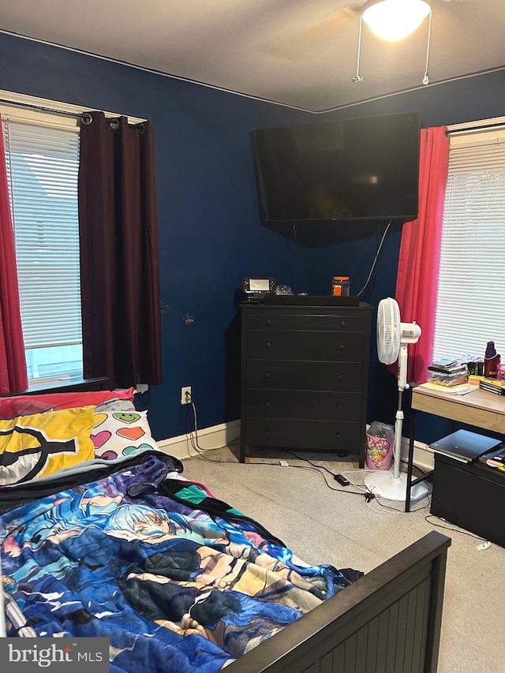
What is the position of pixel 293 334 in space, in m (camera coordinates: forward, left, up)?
(3.34, -0.27, 0.01)

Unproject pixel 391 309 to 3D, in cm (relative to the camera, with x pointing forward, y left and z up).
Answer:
(291, -79, 15)

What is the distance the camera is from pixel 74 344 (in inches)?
120

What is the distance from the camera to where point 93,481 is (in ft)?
6.94

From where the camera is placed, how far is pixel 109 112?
2.94m

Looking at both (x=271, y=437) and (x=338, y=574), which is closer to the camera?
(x=338, y=574)

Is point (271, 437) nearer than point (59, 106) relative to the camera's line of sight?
No

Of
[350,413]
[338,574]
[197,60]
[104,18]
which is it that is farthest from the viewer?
[350,413]

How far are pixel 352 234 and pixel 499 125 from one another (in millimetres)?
1224

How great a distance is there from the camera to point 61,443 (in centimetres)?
219

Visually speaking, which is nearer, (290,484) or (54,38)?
(54,38)

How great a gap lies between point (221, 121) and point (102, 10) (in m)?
1.27

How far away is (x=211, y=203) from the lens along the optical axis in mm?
3514

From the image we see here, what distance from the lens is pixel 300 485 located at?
3189mm

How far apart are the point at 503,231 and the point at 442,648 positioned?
7.32 feet

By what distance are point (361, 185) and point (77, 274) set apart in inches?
74.0

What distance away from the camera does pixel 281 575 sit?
1.54m

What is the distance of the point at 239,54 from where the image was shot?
109 inches

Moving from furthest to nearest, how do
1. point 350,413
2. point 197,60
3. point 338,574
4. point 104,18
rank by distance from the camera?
point 350,413 → point 197,60 → point 104,18 → point 338,574

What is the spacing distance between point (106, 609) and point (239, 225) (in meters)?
2.80

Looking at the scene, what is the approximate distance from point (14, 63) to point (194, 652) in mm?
2731

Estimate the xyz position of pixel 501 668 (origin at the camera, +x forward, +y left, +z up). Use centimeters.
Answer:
(182, -88, -118)

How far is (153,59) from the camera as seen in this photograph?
2.88 metres
